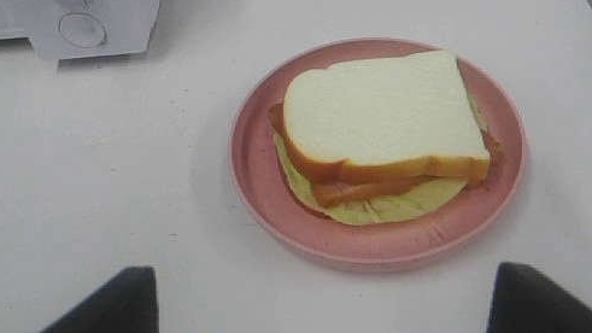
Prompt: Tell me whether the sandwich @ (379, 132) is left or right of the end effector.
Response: right

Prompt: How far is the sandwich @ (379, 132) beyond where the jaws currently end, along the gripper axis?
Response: Around 27.6 cm forward.

